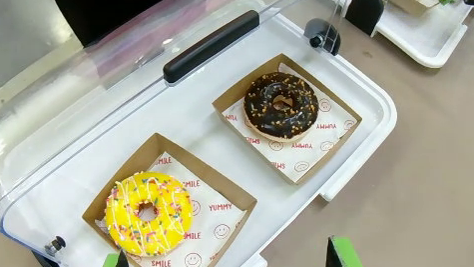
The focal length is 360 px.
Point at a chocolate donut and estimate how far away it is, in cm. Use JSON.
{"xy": [279, 102], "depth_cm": 43.7}
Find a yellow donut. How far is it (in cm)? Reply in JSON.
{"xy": [142, 237], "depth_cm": 35.3}
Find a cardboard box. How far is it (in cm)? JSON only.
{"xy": [157, 144], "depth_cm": 41.2}
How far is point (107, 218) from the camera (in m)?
0.362
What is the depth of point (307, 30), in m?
0.474
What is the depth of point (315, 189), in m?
0.408
